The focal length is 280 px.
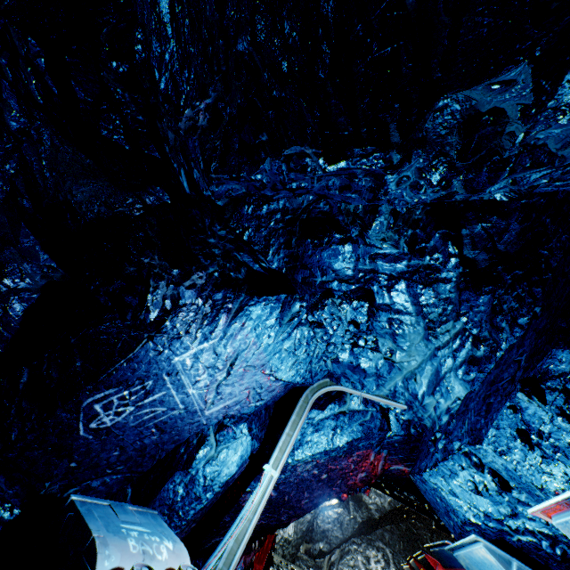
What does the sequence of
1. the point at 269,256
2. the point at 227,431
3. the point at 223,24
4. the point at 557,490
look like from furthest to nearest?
the point at 227,431 → the point at 269,256 → the point at 557,490 → the point at 223,24

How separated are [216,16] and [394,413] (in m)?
5.72

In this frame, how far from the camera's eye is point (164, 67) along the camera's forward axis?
2053 millimetres

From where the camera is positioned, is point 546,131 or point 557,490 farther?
point 557,490

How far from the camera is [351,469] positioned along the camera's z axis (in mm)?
5215

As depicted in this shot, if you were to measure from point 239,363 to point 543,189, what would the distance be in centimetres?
397

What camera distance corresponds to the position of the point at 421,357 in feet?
14.1

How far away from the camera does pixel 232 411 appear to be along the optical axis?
15.6 feet

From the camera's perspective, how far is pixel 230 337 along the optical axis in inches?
164

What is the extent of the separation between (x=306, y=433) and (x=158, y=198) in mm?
4417

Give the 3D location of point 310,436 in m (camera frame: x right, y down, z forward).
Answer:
(0.44, 2.64, 4.96)

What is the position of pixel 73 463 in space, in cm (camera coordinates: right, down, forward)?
(-280, 237, 378)

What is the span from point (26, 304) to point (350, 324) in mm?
4283

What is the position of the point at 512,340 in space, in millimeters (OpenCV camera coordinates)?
(2324, 568, 2910)

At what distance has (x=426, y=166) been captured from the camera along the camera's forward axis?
1.56m

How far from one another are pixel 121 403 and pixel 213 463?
1729 millimetres

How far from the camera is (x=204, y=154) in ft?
7.53

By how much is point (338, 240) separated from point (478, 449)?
2.72 meters

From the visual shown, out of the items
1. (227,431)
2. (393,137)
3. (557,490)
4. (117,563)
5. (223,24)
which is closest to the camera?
(393,137)

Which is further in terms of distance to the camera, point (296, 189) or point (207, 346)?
point (207, 346)

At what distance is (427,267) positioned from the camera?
3.62 m

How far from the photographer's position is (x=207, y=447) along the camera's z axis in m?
4.46

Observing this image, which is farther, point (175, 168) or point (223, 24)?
point (175, 168)
